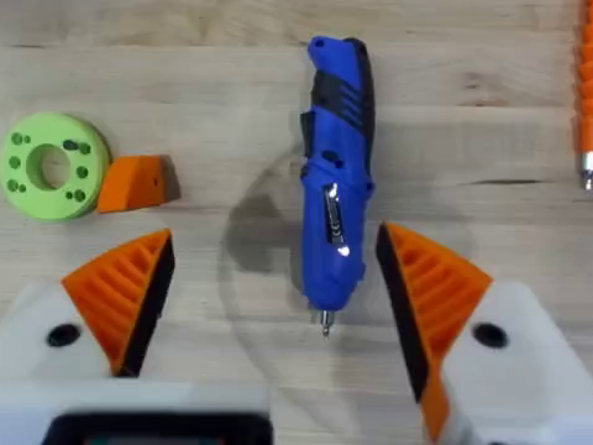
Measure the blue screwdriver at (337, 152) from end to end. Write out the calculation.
True size ≈ 19.7 cm
Opposite edges: (337, 40), (337, 310)
Apparent size = 310 - 40 = 270 px
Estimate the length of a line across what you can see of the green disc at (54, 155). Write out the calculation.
True size ≈ 8.7 cm
Opposite edges: (33, 217), (68, 116)
Apparent size = √((68 - 33)² + (217 - 116)²) = 107 px
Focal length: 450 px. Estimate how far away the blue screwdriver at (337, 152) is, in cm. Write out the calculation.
Distance = focal length · true size / apparent size = 450 · 19.7 / 270 = 32.8 cm
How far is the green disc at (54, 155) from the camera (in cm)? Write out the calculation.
Distance = focal length · true size / apparent size = 450 · 8.7 / 107 = 36.6 cm
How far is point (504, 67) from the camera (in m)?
0.348
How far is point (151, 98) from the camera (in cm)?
37.3
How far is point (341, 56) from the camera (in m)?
0.323
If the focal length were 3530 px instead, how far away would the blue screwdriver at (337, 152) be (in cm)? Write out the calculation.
Distance = focal length · true size / apparent size = 3530 · 19.7 / 270 = 257.6 cm
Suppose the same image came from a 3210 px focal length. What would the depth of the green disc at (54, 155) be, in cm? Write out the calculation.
Distance = focal length · true size / apparent size = 3210 · 8.7 / 107 = 261.0 cm
